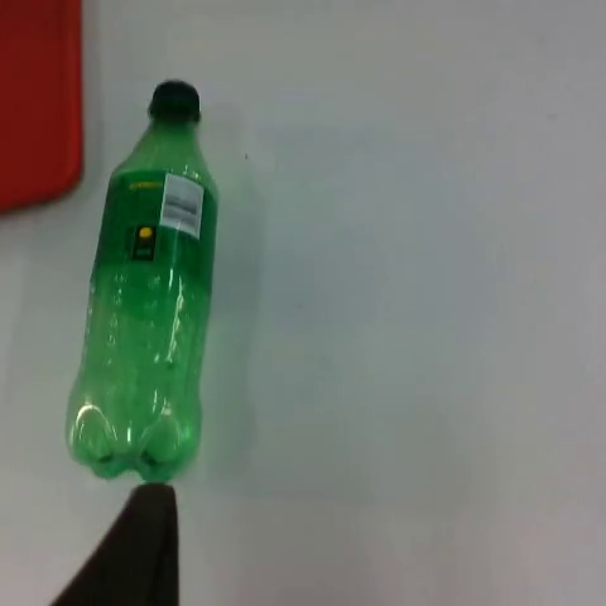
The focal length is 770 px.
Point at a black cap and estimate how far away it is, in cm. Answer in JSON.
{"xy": [176, 101], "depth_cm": 45.6}
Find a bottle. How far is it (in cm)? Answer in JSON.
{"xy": [133, 410], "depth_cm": 34.7}
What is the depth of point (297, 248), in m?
0.45
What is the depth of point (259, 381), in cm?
41.1
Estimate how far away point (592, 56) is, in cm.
52.7
